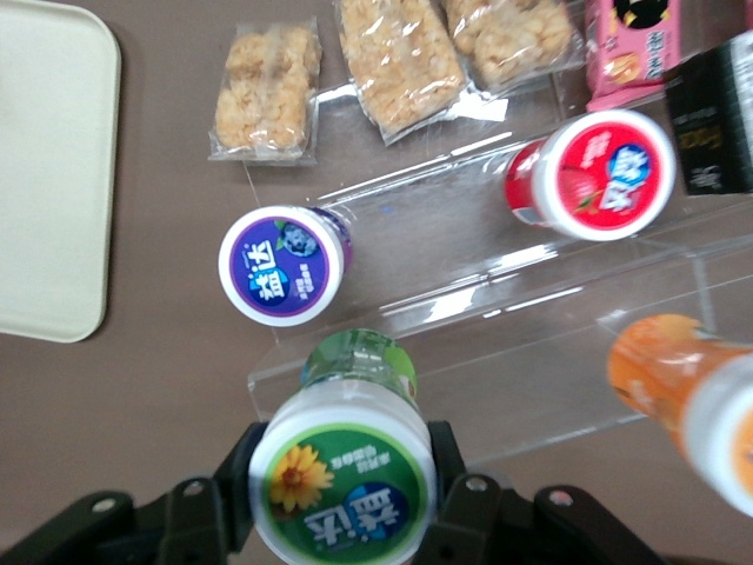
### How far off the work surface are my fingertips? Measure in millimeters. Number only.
224

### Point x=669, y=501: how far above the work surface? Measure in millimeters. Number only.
0

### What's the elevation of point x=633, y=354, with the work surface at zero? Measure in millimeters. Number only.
167

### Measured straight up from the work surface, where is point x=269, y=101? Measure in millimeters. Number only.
54

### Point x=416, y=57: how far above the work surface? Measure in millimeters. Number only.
46

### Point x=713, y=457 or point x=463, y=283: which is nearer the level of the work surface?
point x=463, y=283

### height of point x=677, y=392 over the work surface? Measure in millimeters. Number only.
206

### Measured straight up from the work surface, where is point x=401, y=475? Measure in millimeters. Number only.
256

